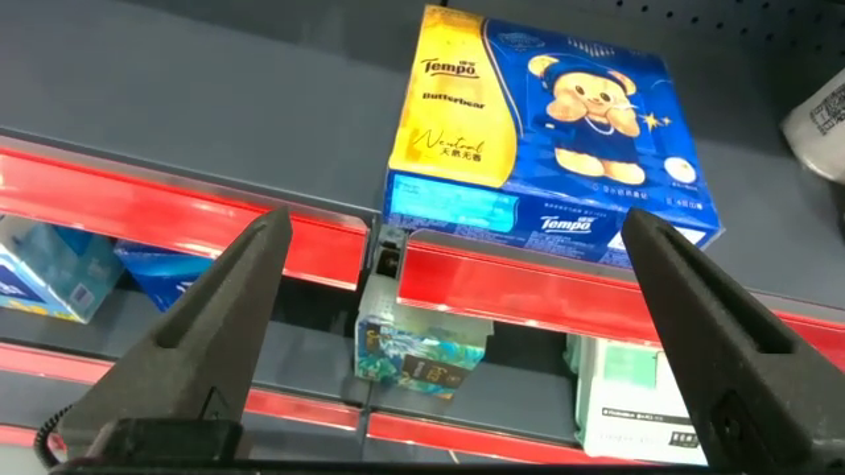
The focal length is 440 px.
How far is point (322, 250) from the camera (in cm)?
23.3
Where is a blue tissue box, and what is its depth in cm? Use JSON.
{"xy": [541, 132], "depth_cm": 21.5}
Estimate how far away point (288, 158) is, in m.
0.245
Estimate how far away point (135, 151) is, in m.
0.230
